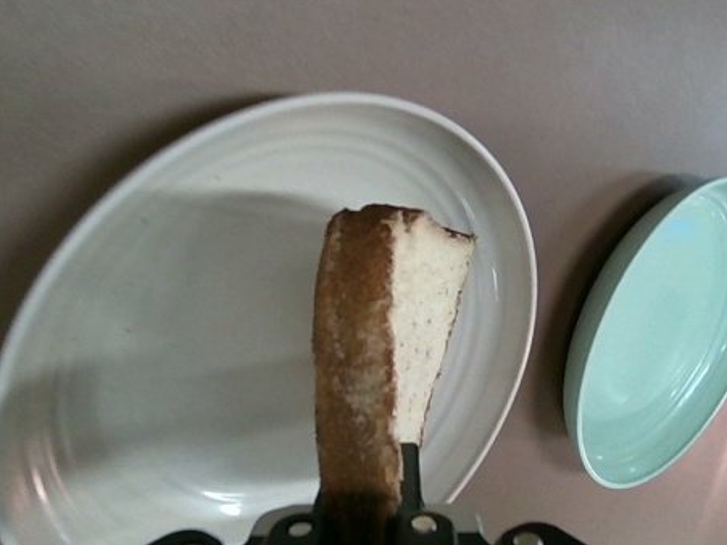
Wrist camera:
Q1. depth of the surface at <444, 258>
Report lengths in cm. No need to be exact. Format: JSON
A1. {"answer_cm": 15}

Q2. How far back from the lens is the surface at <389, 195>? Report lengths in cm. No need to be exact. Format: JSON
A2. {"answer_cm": 23}

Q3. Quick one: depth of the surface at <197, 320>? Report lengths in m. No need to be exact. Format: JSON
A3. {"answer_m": 0.20}

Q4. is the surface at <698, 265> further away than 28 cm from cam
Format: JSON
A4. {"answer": true}

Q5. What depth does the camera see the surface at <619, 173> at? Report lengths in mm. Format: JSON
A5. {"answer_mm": 315}

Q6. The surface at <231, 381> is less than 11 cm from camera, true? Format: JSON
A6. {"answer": false}

